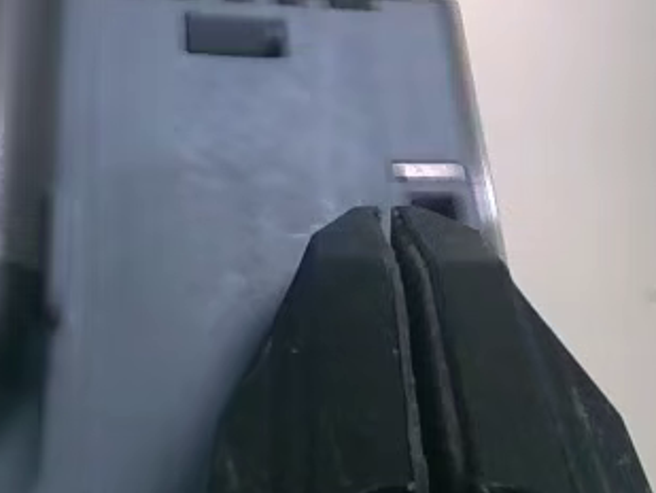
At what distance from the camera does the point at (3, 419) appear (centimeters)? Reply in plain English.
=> It's about 8.9 cm away.
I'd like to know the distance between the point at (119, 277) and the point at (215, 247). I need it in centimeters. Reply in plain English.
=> About 1.2 cm apart.
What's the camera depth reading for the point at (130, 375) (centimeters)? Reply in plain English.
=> Estimated at 9.3 cm.
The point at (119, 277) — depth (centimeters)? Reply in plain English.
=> The point at (119, 277) sits about 9.7 cm away.
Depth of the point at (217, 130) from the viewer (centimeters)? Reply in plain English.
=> Depth: 10.8 cm.
